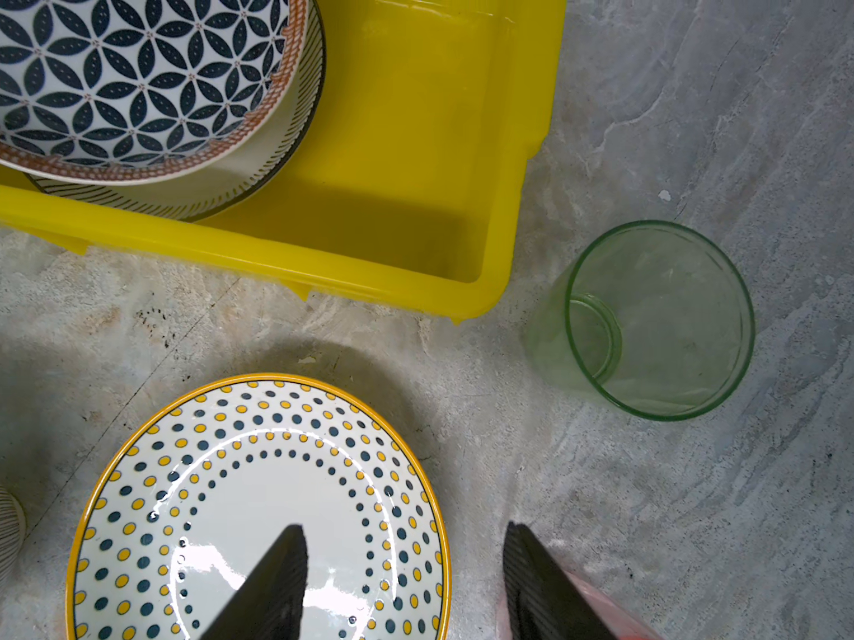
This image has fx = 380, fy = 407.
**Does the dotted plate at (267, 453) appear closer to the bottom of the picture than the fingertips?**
no

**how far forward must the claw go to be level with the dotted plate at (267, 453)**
approximately 11.7 cm

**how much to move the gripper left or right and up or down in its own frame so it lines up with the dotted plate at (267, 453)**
8.2 cm left, then 8.3 cm down

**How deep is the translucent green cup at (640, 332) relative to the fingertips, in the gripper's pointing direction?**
approximately 14.8 cm

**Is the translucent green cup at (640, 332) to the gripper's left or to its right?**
right

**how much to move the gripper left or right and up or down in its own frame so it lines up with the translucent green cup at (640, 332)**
15.1 cm right, then 2.0 cm down

